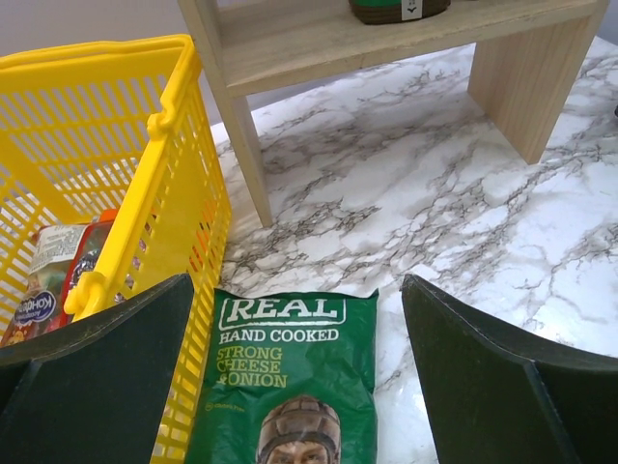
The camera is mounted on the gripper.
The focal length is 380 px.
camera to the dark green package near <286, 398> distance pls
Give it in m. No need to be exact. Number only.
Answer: 0.35
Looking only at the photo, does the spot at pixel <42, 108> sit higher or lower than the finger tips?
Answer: higher
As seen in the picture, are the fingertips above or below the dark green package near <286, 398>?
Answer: above
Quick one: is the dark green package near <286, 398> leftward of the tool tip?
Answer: yes
